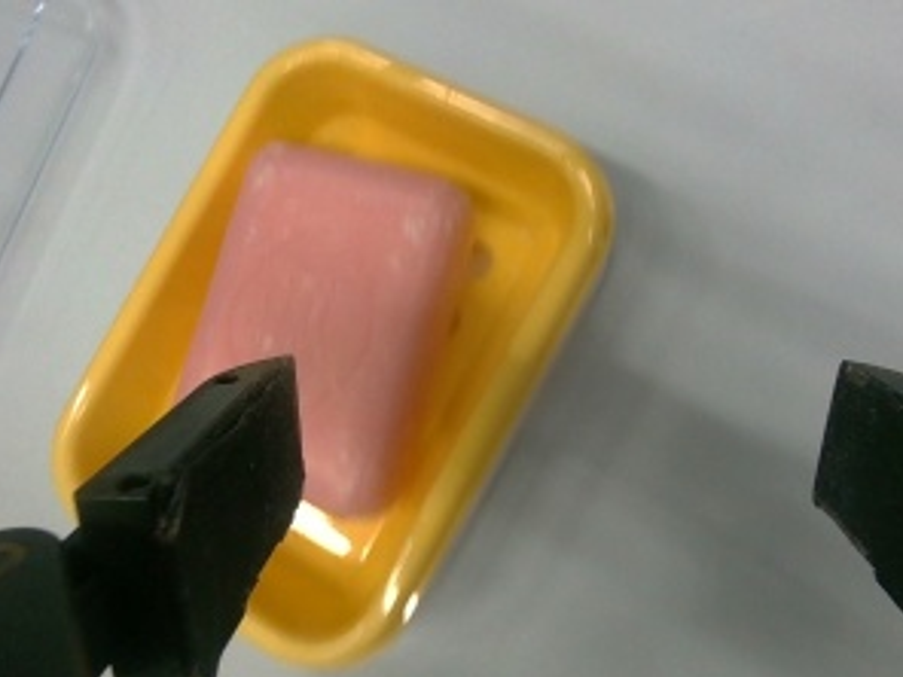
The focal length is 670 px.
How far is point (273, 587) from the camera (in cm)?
15.4
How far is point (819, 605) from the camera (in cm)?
16.0
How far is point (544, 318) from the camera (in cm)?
14.1
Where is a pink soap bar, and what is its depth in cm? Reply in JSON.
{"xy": [343, 254], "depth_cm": 14.3}
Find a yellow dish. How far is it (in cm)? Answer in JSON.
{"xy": [334, 99], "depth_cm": 16.5}
